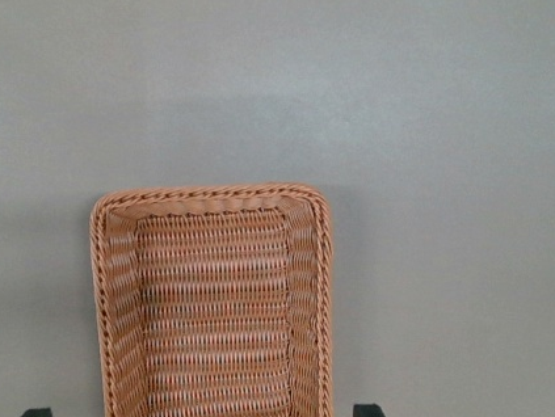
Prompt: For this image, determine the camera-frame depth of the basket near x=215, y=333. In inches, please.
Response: Approx. 22.7 inches

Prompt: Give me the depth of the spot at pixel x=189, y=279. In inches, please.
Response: Approx. 22.3 inches

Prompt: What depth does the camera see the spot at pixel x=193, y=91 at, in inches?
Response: Approx. 21.7 inches

